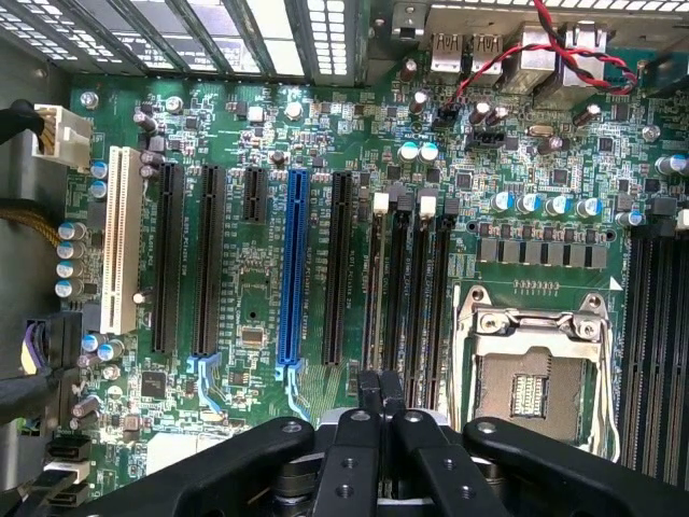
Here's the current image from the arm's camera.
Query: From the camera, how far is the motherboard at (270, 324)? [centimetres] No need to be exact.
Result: 21 centimetres.
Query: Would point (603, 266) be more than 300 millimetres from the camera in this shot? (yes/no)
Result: No.
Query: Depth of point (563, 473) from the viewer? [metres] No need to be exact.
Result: 0.08 metres.
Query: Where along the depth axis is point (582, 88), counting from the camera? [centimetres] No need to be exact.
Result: 17 centimetres.
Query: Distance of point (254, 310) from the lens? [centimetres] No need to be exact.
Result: 21 centimetres.
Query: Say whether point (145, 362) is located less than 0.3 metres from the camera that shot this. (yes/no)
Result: Yes.
